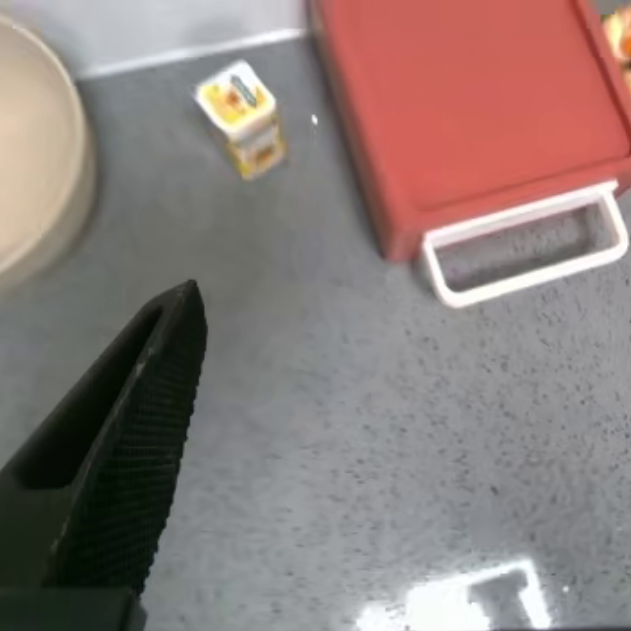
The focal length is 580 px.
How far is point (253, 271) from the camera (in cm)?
45.1
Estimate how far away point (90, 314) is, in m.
0.438
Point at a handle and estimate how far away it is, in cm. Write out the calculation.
Location: (463, 232)
Endpoints: (515, 206), (537, 284)
Apparent size = √((537 - 515)² + (284 - 206)²) = 81 px
True size ≈ 5.8 cm
Depth = focal length · true size / apparent size = 580 · 5.8 / 81 = 41.5 cm
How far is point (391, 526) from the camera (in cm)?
41.9
